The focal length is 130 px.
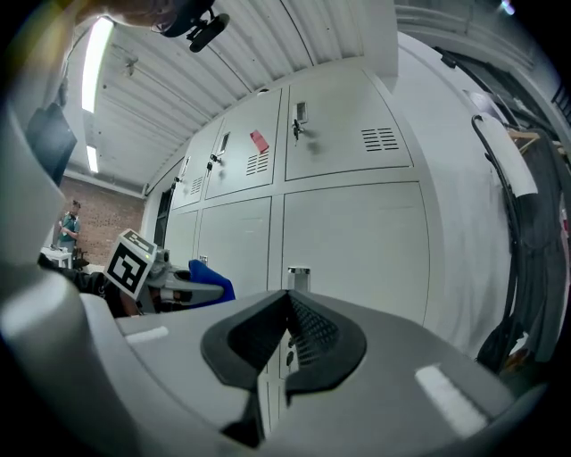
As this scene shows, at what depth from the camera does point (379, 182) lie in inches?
8.14

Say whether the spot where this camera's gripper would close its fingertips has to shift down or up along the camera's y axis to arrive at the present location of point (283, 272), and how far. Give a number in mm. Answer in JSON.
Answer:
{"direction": "down", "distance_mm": 37}

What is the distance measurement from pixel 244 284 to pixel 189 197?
0.402 m

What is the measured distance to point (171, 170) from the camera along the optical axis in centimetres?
208.9

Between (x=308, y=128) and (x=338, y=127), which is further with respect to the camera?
(x=308, y=128)

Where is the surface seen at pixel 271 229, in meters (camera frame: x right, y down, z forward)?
(-0.032, 0.008, 0.277)

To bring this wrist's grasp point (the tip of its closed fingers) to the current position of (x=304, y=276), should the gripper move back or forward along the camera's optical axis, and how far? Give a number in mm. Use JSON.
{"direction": "forward", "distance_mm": 126}

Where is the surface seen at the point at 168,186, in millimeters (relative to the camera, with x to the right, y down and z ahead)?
(-2845, -950, 2540)

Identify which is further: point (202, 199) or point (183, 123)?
point (183, 123)

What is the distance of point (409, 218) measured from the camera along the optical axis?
17.8 centimetres

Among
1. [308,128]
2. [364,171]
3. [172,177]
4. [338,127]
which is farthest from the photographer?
[172,177]

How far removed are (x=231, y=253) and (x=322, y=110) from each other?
17.03 inches

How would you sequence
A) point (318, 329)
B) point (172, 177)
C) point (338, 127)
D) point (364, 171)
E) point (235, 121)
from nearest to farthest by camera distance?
1. point (318, 329)
2. point (364, 171)
3. point (338, 127)
4. point (235, 121)
5. point (172, 177)

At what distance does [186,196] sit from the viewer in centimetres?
45.8

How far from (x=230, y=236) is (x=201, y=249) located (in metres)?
0.132

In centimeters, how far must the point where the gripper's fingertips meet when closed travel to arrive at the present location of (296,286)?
14.3

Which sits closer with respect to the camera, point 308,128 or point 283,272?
point 283,272

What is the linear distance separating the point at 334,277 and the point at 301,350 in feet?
0.489

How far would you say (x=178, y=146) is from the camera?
1.776m

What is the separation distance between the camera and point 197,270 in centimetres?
21.1

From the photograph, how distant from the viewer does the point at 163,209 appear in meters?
2.765

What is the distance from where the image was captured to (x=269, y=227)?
0.917 ft

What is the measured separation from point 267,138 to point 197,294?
15.51 inches

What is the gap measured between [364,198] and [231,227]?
0.986 ft

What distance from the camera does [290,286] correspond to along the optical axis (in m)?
0.238

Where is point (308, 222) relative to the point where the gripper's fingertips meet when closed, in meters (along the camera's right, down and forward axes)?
(0.046, -0.059, 0.141)

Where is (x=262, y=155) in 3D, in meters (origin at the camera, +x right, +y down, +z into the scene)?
(-0.064, -0.183, 0.327)
